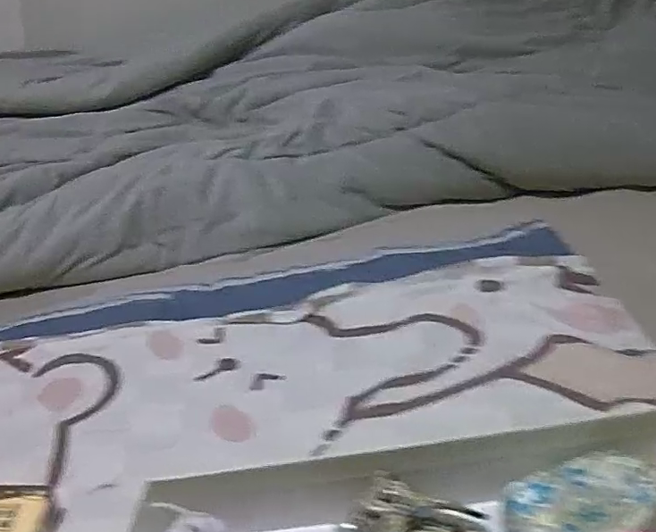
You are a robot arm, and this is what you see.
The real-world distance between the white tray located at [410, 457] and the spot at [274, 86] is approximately 73.5 centimetres.
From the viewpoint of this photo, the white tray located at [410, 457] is 36.0 centimetres away.
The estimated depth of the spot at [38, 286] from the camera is 77.2 centimetres.
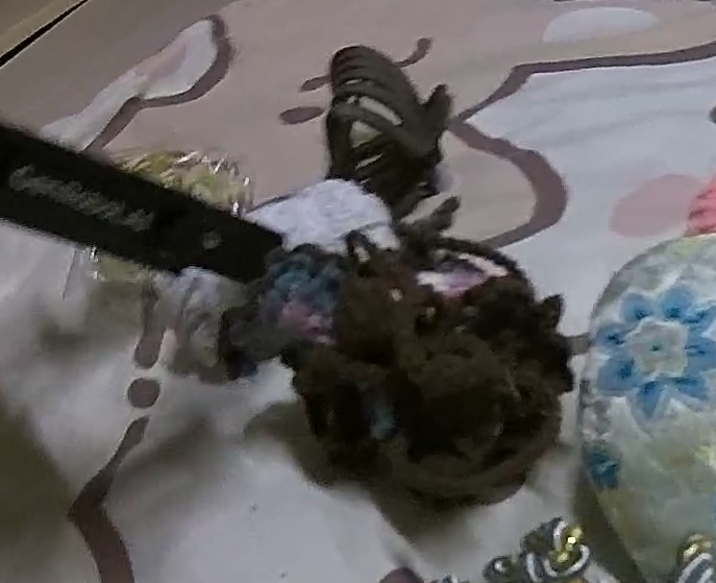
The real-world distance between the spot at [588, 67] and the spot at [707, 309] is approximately 25.3 centimetres.
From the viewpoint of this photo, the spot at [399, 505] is 20.0 centimetres away.
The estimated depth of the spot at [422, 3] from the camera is 49.4 centimetres.
